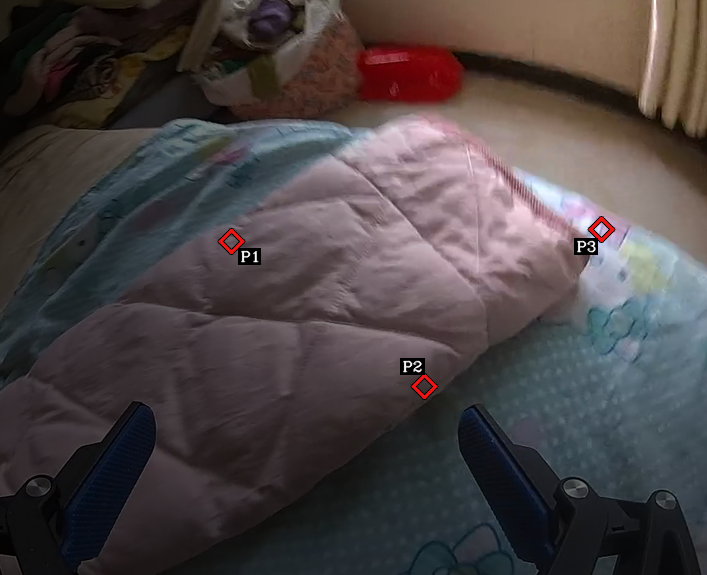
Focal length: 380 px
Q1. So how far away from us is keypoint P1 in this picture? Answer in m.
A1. Along the camera's viewing axis, keypoint P1 is 0.204 metres out.

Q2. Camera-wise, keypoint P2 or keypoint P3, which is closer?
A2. Comparing keypoint P2 and keypoint P3, the smaller distance from the camera belongs to keypoint P2.

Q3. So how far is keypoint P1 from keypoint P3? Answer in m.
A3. The distance from keypoint P1 to keypoint P3 is 0.222 metres.

